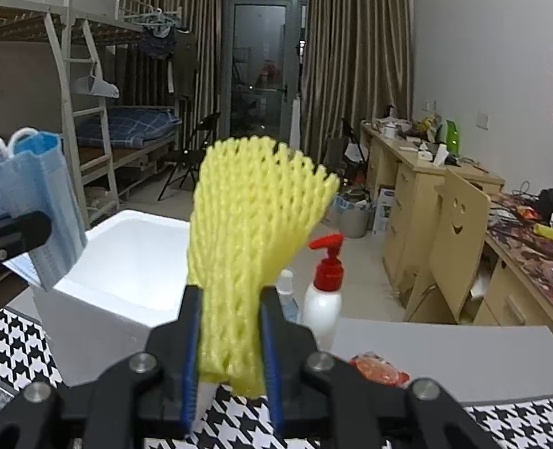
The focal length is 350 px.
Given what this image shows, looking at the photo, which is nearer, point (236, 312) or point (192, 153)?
point (236, 312)

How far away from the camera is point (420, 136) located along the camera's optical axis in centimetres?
262.6

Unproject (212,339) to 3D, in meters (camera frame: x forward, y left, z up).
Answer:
(0.098, 0.018, -0.034)

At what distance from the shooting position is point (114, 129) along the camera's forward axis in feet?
9.820

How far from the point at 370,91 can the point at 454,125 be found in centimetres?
140.4

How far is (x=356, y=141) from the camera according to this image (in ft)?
10.051

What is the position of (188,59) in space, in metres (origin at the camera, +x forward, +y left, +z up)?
(3.216, 0.862, 1.687)

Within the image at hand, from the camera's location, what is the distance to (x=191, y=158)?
3.087m

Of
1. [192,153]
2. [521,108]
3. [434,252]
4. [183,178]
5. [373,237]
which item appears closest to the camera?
[434,252]

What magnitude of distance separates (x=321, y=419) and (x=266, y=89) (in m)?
3.959

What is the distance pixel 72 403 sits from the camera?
64 mm

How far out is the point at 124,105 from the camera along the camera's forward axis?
3.654m

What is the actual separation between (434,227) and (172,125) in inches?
111.76

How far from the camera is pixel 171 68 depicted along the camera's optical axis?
3.037 m

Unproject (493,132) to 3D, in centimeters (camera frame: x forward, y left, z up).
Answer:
(177.0, -132.9, 52.2)

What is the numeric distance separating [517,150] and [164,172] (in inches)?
126.64

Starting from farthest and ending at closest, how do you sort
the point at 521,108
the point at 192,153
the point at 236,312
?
1. the point at 192,153
2. the point at 521,108
3. the point at 236,312

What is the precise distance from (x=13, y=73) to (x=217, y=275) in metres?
3.050

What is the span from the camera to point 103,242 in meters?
0.360

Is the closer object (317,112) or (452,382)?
(452,382)

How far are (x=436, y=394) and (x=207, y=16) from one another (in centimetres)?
397.8

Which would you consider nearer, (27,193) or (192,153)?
(27,193)

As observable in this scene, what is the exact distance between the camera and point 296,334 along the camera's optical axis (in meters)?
0.096
